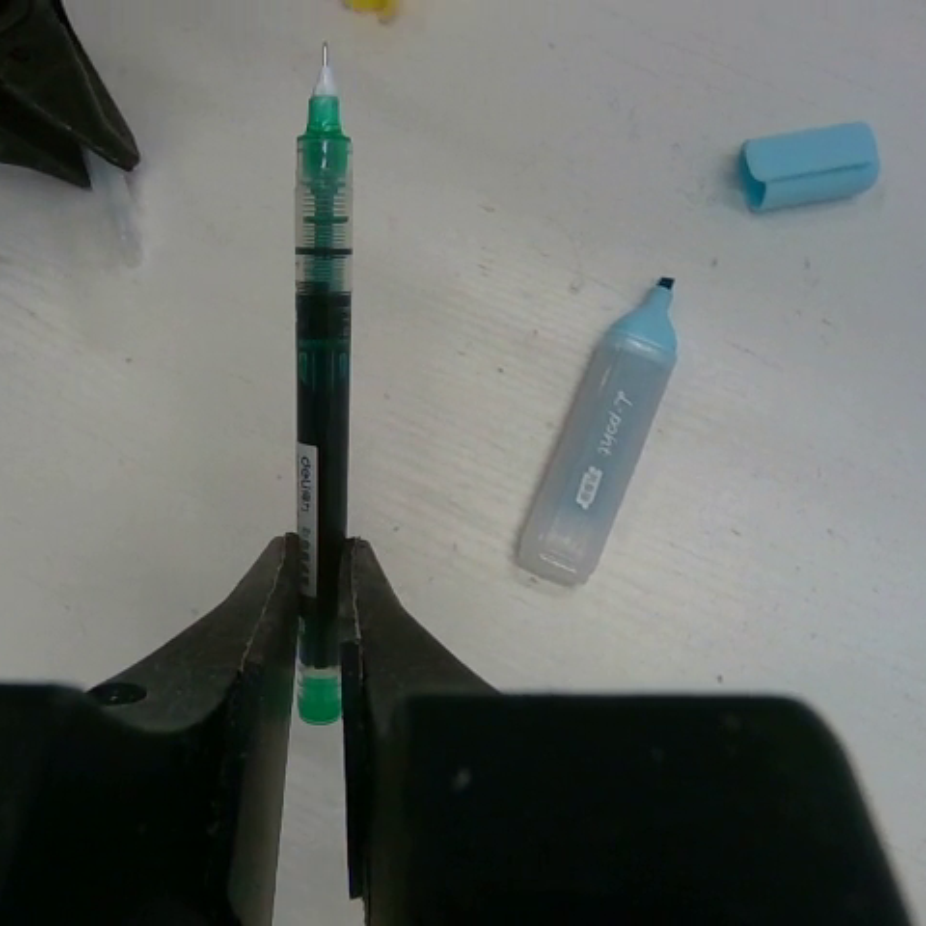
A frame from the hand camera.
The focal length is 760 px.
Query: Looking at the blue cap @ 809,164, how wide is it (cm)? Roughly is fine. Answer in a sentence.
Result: The blue cap @ 809,164 measures 2 cm across.
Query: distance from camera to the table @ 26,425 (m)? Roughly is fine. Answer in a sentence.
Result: The distance from the camera to the table @ 26,425 is 0.25 m.
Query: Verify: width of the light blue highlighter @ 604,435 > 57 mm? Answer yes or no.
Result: no
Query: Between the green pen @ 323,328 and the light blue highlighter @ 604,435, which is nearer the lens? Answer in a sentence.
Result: Of the two, the light blue highlighter @ 604,435 and the green pen @ 323,328, the one nearest the camera is the green pen.
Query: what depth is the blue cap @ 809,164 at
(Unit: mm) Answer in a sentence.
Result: The blue cap @ 809,164 lies at roughly 240 mm from the camera.
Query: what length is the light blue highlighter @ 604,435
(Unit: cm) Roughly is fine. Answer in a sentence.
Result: The maximum extent of the light blue highlighter @ 604,435 is roughly 10 cm.
